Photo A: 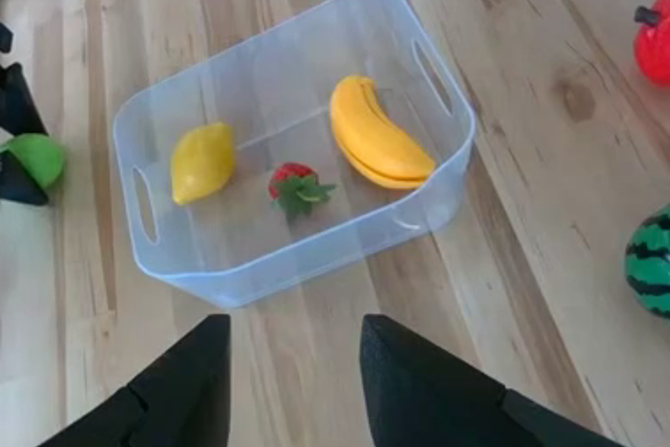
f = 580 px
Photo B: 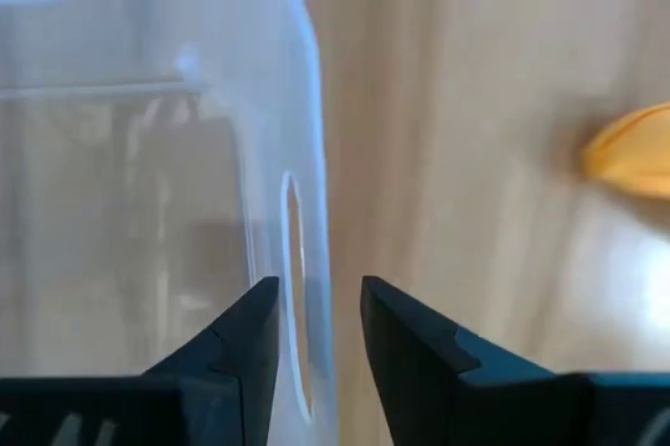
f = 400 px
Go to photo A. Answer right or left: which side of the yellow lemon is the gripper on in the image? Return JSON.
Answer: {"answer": "right"}
